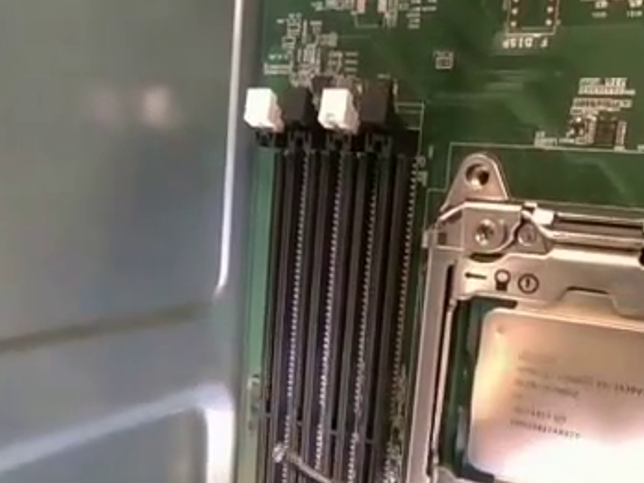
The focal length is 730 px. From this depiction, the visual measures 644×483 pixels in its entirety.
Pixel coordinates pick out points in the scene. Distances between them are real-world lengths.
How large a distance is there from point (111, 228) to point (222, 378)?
0.059 m

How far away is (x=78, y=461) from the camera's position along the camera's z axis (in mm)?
160

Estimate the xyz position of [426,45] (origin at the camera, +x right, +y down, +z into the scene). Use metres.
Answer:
(0.024, -0.045, 0.174)

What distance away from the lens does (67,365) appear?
0.153 m

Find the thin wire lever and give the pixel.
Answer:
(319, 478)

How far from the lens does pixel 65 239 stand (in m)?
0.149

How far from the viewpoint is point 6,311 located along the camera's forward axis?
138mm

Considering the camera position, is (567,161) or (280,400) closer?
(567,161)

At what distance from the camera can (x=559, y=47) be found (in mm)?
159

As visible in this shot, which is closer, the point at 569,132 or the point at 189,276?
the point at 569,132

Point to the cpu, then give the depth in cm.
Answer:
[580, 408], 15.0 cm

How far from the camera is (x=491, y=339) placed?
0.523ft

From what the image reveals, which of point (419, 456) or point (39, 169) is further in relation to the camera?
point (419, 456)

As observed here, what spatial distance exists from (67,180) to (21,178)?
0.036 ft

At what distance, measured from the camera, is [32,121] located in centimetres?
14.1

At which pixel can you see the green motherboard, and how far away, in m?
(557,37), 0.159 m

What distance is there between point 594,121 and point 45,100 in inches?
4.35

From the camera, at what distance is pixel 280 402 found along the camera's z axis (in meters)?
0.196

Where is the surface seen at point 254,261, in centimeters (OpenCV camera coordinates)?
(-1.8, 0.6, 19.7)

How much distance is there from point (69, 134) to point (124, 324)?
0.044 m
